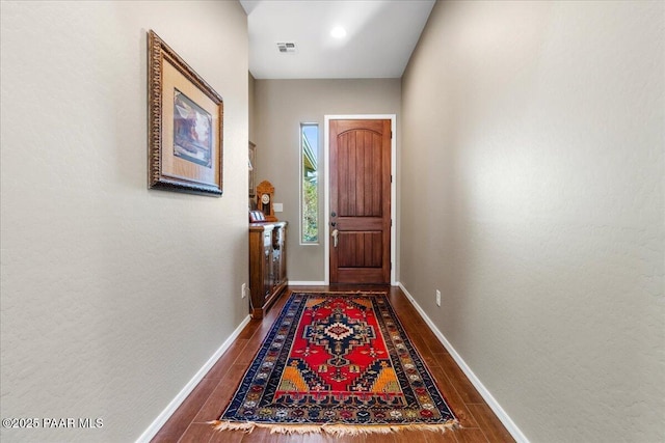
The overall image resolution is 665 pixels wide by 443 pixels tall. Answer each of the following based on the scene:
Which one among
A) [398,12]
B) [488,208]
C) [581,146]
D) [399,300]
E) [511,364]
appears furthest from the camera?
[399,300]

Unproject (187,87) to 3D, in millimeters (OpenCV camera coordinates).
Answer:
(-795, -735, 1725)

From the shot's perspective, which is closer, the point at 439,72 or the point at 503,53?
the point at 503,53

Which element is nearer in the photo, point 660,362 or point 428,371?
point 660,362

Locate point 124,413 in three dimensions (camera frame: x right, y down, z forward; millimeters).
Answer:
(-821, 758, 1239)

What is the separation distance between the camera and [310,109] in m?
4.29

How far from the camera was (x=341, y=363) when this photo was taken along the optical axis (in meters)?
2.11

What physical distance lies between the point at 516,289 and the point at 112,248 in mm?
1679

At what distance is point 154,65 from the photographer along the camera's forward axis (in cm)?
141

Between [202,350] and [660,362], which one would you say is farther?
[202,350]

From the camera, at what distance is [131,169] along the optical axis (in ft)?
4.25

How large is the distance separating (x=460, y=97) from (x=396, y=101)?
2.31 meters

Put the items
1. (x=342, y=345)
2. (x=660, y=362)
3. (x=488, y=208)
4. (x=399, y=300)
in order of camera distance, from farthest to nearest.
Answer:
1. (x=399, y=300)
2. (x=342, y=345)
3. (x=488, y=208)
4. (x=660, y=362)

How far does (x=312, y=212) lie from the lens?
14.4 ft

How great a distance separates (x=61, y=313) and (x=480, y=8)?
2.41 m

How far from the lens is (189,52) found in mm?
1784

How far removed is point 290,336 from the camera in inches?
101

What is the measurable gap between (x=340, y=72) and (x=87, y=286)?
12.5ft

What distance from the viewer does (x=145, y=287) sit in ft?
4.54

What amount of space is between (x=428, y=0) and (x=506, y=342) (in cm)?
272

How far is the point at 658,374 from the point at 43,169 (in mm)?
1755

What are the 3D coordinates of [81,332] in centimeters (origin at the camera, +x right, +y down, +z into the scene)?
(-83, 37, 104)

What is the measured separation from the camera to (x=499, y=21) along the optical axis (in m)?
1.58
